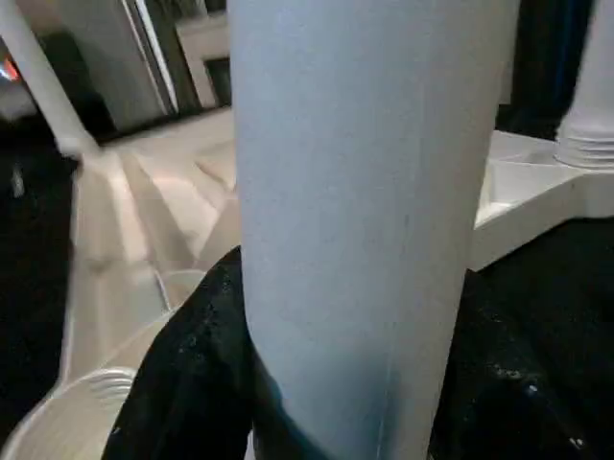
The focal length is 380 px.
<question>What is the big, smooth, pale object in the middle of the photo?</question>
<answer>A plastic tube or leg</answer>
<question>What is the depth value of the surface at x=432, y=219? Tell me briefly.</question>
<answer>Somewhere near 6 centimeters.</answer>
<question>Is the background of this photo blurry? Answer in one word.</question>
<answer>Yes</answer>
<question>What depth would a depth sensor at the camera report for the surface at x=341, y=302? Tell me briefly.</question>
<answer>Close to 7 centimeters.</answer>
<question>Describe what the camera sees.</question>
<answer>A thick, pale cylinder fills the middle of the view, with dark, shiny gripper parts around its lower end. Behind it is an off-white plastic frame with ribs, round ringed sockets and other upright posts. The surroundings are dark and blurred.</answer>
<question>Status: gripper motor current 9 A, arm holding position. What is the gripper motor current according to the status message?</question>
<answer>The gripper motor current is 9 A.</answer>
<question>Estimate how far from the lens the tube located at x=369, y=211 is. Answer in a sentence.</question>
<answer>The depth is 6 centimeters.</answer>
